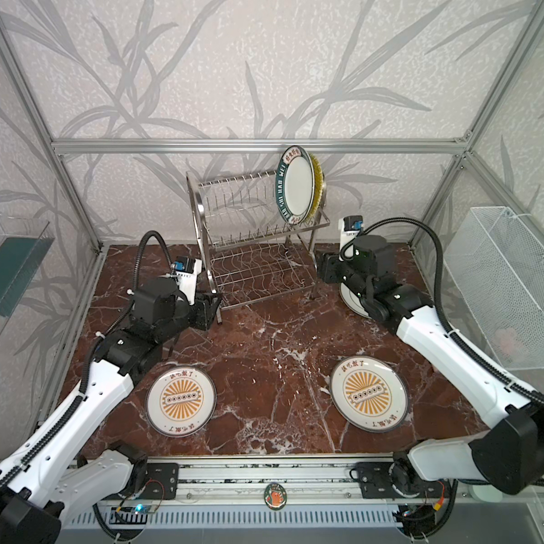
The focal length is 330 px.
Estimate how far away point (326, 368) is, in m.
0.931
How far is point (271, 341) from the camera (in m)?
0.985
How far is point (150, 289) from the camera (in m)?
0.548
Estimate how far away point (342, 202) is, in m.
1.160
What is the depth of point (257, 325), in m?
1.020
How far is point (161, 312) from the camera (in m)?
0.541
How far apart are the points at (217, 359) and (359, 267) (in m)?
0.514
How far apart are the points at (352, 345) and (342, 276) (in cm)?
37.7
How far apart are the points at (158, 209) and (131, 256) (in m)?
0.200
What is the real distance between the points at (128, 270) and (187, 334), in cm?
33.9
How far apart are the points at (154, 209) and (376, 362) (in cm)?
86.2
